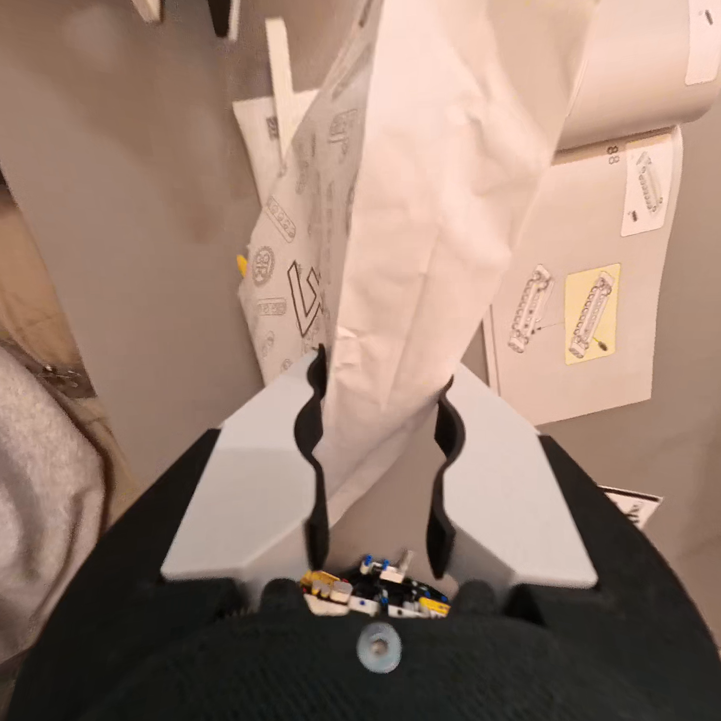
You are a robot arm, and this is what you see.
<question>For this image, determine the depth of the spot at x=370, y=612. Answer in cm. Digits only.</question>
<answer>28.4</answer>
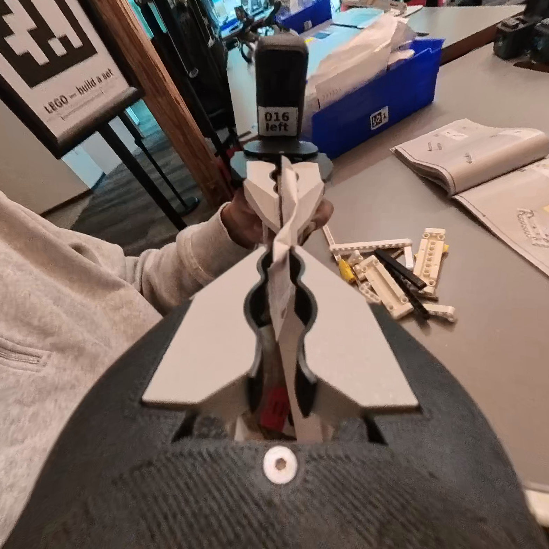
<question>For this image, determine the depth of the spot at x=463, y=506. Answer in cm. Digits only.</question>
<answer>4.5</answer>
